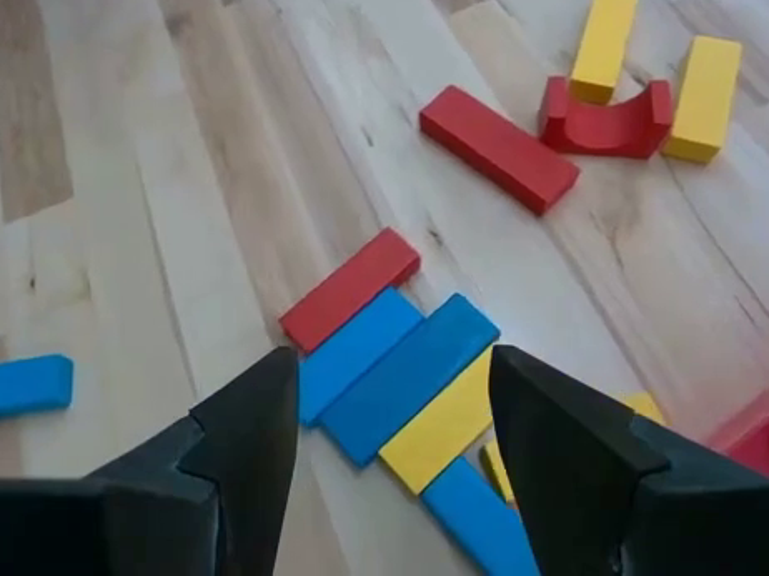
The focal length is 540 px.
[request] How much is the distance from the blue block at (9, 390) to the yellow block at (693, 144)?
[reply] About 37.4 centimetres
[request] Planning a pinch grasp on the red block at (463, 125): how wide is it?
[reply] About 3.1 centimetres
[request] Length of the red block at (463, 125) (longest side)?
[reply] About 9.1 centimetres
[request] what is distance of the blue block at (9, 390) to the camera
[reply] About 27.0 centimetres
